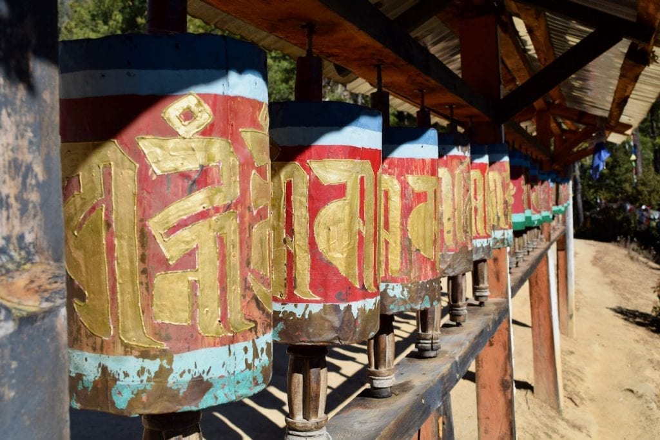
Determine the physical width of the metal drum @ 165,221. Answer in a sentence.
From the image, the width of the metal drum @ 165,221 is estimated at 0.8 ft.
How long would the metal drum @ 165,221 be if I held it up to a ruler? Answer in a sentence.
The true length of the metal drum @ 165,221, not its pixel size, is 1.5 ft.
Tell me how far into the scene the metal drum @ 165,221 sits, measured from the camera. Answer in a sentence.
Seen from the camera, the metal drum @ 165,221 lies at a depth of 4.3 ft.
